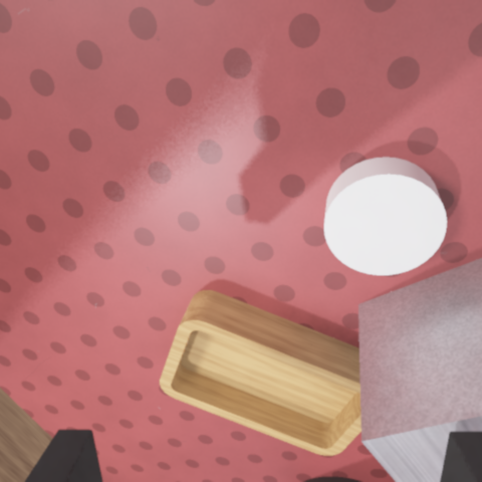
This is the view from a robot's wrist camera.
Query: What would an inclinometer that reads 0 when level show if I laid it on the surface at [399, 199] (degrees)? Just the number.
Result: 0
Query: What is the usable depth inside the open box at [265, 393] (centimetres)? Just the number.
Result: 1.3
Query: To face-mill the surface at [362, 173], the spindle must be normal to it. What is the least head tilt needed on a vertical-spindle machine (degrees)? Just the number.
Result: 90
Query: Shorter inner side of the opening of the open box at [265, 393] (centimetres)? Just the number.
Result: 4.3
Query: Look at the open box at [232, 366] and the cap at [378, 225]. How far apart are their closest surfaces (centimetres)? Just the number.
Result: 4.5
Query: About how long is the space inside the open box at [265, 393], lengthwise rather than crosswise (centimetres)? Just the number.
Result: 7.8
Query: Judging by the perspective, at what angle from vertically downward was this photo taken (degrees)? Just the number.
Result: 35
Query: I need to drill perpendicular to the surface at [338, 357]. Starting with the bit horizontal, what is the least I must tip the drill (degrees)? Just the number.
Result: 0
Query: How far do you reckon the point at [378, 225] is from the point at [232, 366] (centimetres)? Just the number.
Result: 10.1
